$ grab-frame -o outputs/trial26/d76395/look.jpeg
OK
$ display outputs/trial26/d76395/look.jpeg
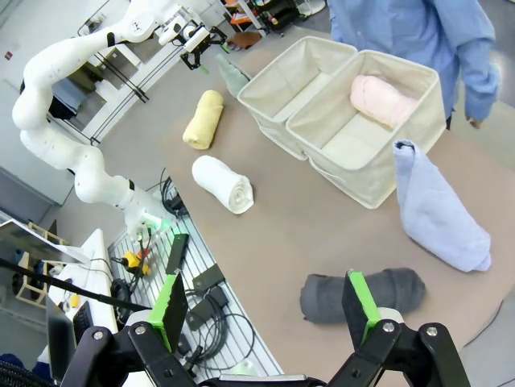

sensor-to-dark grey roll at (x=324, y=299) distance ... 1.5 ft
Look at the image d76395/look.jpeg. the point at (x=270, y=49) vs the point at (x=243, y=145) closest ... the point at (x=243, y=145)
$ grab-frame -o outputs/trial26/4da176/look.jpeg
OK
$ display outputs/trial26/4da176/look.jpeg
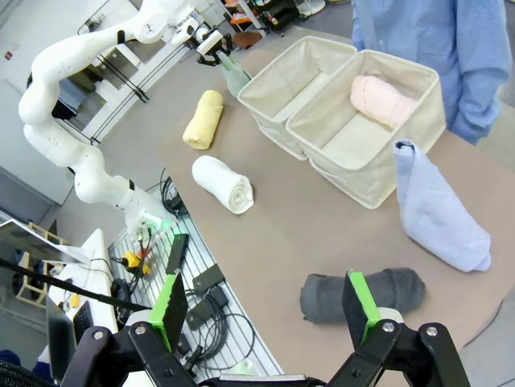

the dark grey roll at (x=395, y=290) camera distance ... 1.3 ft
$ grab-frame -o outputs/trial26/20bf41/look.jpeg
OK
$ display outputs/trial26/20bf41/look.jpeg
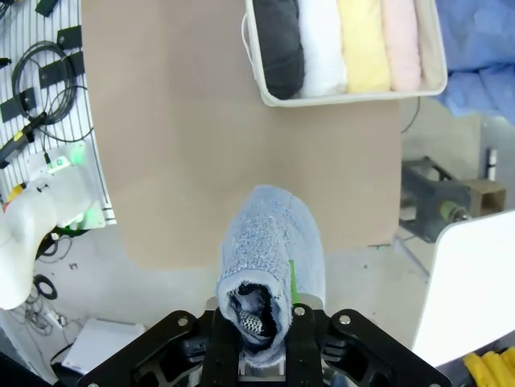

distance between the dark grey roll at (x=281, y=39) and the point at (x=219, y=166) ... 0.8 ft
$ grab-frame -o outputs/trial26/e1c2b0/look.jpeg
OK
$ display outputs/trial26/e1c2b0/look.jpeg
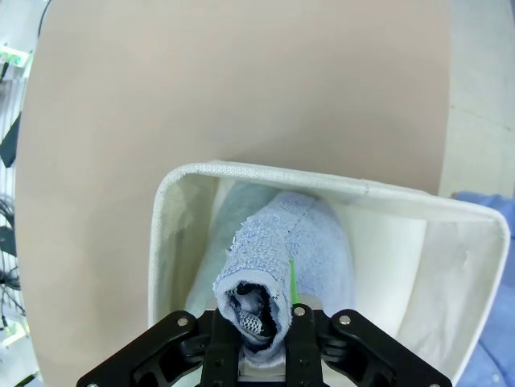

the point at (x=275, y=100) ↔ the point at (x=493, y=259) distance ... 0.9 ft
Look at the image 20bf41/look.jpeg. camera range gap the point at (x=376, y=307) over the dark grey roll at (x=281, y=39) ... 4.8 ft
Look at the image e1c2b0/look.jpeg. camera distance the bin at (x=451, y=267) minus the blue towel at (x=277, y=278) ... 0.5 ft
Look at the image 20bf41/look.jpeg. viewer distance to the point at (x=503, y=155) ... 4.8 ft
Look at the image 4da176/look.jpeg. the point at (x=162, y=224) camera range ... 3.5 ft
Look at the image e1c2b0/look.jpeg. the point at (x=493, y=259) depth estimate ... 0.6 ft
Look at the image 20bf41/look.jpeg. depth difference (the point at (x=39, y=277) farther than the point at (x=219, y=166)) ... 3.9 ft
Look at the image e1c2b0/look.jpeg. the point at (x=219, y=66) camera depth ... 1.0 ft
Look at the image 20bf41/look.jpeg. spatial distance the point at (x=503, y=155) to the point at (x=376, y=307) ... 4.6 ft
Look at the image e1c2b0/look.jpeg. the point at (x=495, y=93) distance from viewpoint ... 3.4 ft
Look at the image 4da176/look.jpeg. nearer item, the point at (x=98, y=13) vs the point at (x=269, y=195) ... the point at (x=269, y=195)
